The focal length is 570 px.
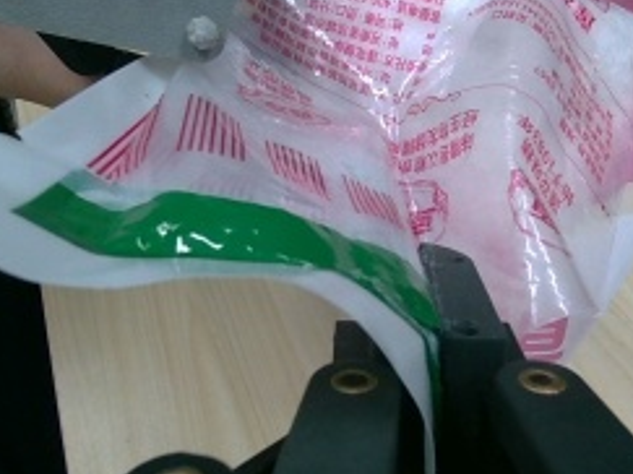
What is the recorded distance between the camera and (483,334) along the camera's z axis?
77 millimetres

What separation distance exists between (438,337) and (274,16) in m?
0.100

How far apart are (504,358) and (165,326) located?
234 millimetres

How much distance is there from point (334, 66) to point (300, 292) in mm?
169

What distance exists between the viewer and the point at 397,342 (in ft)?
0.247

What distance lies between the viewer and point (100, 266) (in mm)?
78

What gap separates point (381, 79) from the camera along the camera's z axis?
0.145 meters

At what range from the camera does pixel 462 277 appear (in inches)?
3.74

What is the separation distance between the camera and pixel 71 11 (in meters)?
0.098

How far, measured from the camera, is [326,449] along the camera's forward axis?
60mm

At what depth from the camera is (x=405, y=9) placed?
145 mm

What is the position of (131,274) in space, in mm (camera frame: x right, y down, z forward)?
(-25, 5, 79)

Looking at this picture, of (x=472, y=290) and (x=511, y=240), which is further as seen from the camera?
(x=511, y=240)

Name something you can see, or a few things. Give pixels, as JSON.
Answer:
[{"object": "green strip", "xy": [246, 230]}]

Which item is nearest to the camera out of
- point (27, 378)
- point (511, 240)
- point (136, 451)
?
point (511, 240)

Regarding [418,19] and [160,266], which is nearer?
[160,266]

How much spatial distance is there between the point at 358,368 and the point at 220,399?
0.200 m

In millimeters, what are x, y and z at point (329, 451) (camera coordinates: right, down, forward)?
(1, 23, 60)
